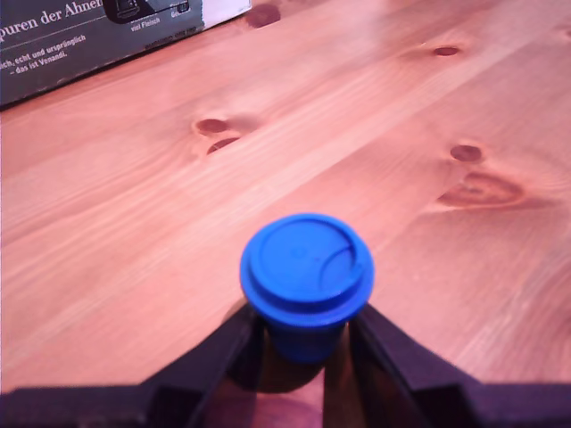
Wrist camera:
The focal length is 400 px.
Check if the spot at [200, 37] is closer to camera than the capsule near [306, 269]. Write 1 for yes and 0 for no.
0
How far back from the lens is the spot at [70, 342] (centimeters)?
About 13 centimeters from the camera.
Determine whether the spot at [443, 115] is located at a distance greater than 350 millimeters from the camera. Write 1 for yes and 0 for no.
0
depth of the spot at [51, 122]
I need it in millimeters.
Estimated at 211 millimeters.
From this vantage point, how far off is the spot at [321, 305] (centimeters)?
It's roughly 9 centimeters from the lens.
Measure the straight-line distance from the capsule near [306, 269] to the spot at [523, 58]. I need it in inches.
It comes to 10 inches.
